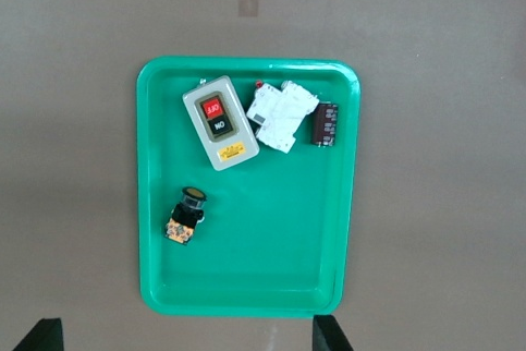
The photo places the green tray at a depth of 56.7 centimetres.
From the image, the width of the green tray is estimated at 26.4 centimetres.
